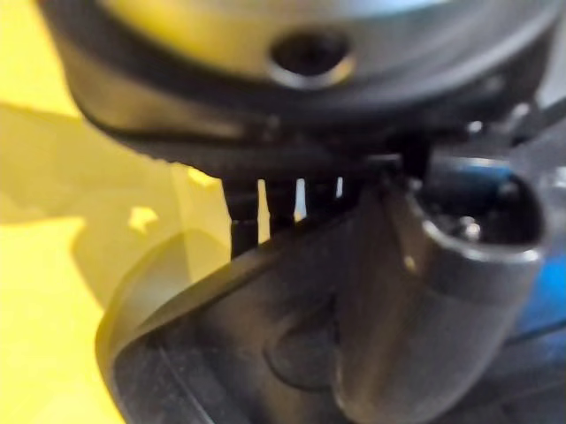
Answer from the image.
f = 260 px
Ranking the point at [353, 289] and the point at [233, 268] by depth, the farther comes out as the point at [233, 268].
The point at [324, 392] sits 10.4 centimetres from the camera.
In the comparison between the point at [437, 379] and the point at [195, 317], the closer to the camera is the point at [437, 379].
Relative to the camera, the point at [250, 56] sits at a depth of 4.3 centimetres.
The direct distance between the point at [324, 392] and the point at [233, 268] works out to 6.2 centimetres.
